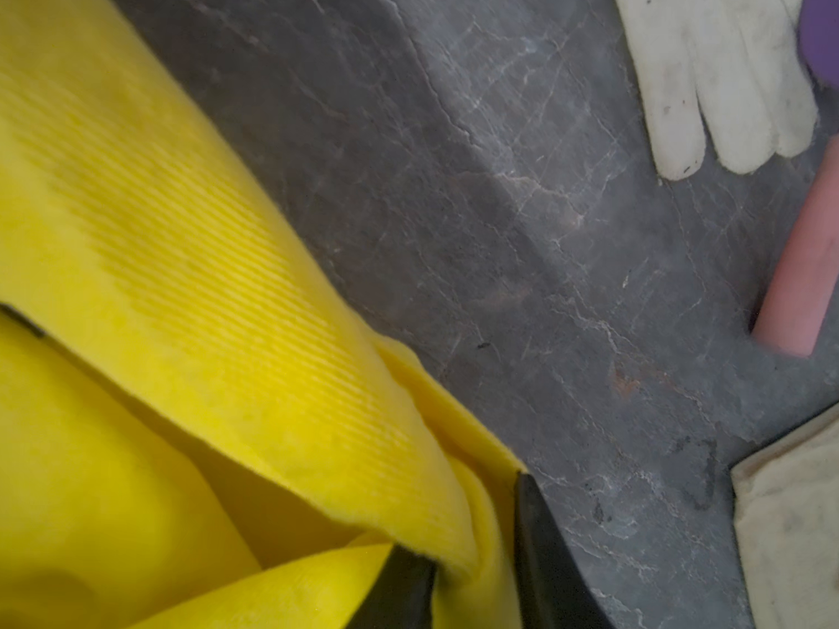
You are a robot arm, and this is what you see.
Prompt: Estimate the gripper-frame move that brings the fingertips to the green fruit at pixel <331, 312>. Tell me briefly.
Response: I don't see a green fruit.

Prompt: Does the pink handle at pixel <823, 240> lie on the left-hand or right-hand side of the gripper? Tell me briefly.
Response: To reach the pink handle at pixel <823, 240>, the hand has to go right.

